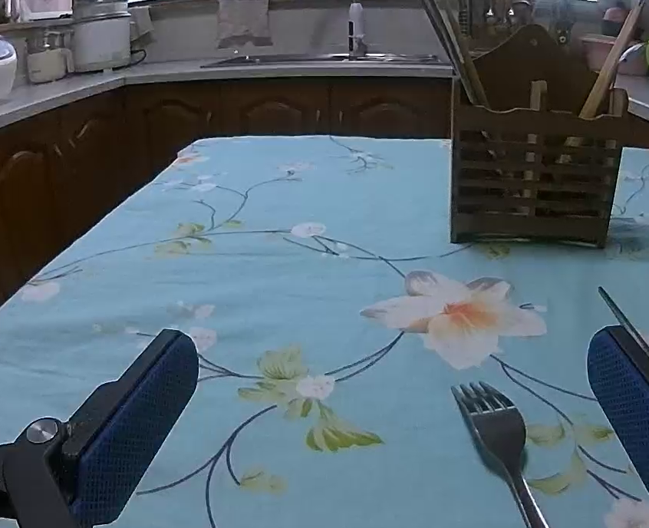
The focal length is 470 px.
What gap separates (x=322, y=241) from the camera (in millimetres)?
395

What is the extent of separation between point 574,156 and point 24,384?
418 mm

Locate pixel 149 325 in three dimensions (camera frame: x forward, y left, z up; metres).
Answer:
(0.291, 0.113, -0.042)

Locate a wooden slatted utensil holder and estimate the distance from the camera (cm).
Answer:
(532,183), 35.0 cm

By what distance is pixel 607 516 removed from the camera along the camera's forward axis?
15.1 cm

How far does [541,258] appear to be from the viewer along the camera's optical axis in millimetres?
351

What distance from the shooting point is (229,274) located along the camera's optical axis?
350 millimetres

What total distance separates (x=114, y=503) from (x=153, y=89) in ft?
5.047

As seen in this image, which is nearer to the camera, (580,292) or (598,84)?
(580,292)

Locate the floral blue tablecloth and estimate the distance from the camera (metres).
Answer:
(298, 275), 0.348 metres

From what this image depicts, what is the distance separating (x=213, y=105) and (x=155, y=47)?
2.493 feet

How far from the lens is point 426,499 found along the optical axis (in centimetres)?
17.7

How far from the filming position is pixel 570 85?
14.05 inches

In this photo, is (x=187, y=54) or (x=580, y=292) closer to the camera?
(x=580, y=292)

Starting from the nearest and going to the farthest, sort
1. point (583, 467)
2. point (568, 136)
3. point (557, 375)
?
point (583, 467)
point (557, 375)
point (568, 136)

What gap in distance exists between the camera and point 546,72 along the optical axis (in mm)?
359

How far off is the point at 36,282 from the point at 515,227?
15.58 inches

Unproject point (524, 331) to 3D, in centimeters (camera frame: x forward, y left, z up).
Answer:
(27.1, -12.0, -4.4)

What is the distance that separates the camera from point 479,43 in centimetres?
152.7

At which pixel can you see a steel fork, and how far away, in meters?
(516, 482), 0.176 meters
